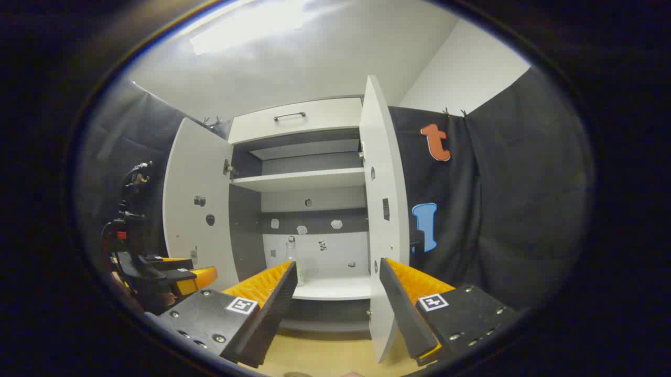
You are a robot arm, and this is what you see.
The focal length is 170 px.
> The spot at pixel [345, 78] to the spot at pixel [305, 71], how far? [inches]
20
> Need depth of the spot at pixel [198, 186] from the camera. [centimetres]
35
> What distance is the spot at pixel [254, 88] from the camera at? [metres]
1.60
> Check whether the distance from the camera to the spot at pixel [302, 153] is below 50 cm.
No
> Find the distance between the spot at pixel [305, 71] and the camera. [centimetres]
148
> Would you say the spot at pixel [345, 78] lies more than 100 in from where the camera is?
No
